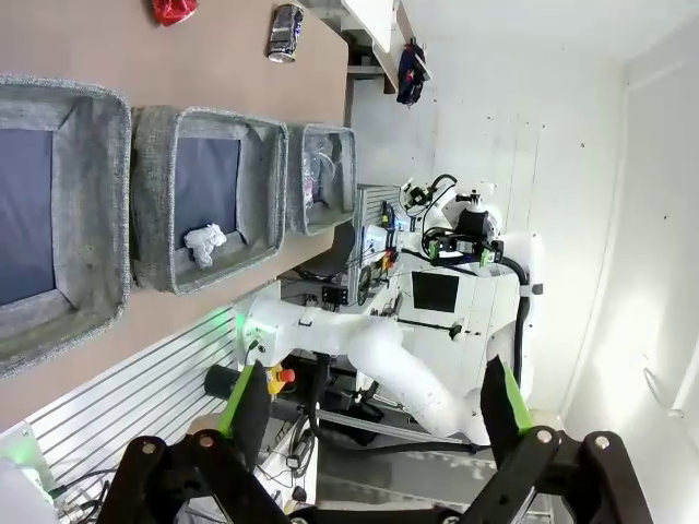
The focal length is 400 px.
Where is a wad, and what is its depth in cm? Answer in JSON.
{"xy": [204, 239], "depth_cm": 53.5}
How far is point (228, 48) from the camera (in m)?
0.54
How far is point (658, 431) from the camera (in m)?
1.70
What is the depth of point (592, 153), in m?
2.94
